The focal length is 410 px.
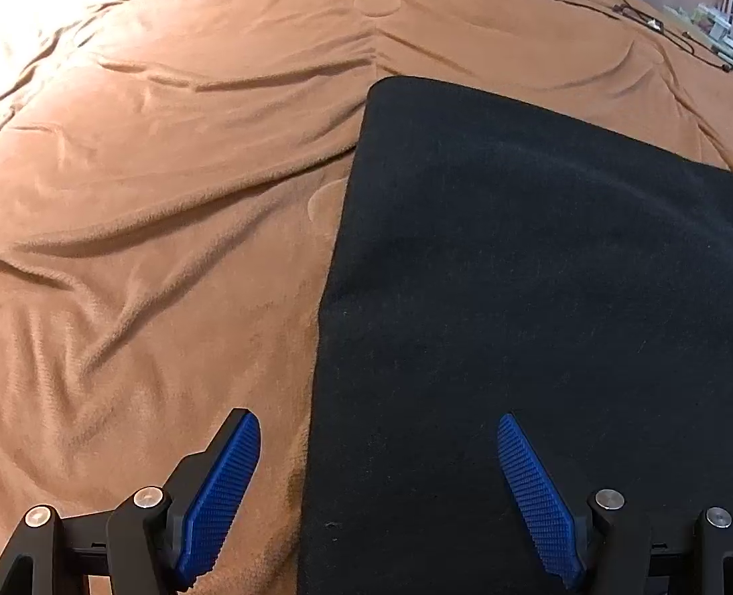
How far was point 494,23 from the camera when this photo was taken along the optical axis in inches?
14.66

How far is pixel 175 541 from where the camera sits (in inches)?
2.37

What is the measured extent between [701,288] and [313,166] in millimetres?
225

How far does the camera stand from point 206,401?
0.492 ft

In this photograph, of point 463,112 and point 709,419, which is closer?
point 709,419

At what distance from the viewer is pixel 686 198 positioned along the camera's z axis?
0.202 metres

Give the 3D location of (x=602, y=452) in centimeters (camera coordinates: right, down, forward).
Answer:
(8.8, 5.7, 13.0)

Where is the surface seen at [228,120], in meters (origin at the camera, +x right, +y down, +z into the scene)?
(-0.095, -0.121, 0.256)

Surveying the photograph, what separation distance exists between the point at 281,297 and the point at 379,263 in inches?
1.78

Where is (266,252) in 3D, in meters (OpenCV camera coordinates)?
(-0.047, -0.021, 0.192)

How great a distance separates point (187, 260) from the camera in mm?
187

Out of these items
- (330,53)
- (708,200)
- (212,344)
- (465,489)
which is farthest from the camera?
(330,53)

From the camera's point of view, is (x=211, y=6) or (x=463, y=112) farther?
(x=211, y=6)

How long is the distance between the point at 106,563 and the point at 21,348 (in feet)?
0.526

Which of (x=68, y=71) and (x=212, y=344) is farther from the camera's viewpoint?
(x=68, y=71)

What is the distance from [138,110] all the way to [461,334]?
29.7 centimetres

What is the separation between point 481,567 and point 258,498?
7.8cm

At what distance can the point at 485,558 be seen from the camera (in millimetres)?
109

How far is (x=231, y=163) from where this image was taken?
22.7 cm

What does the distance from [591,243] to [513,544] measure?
5.48 inches

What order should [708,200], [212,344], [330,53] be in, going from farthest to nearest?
[330,53] → [708,200] → [212,344]

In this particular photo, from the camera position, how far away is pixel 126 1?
419mm

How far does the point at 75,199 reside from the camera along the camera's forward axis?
0.212m
